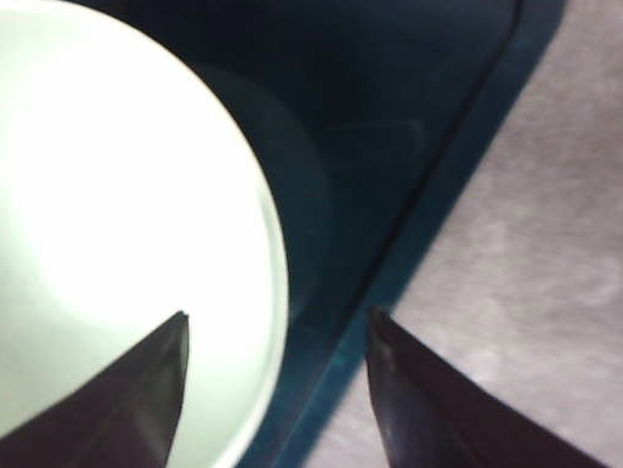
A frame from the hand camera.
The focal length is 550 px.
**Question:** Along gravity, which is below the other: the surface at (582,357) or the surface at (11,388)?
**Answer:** the surface at (582,357)

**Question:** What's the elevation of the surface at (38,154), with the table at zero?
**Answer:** 17 millimetres

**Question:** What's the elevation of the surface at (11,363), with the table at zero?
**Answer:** 21 millimetres

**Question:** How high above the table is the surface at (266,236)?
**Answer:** 60 millimetres

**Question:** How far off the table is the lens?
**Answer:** 173 millimetres

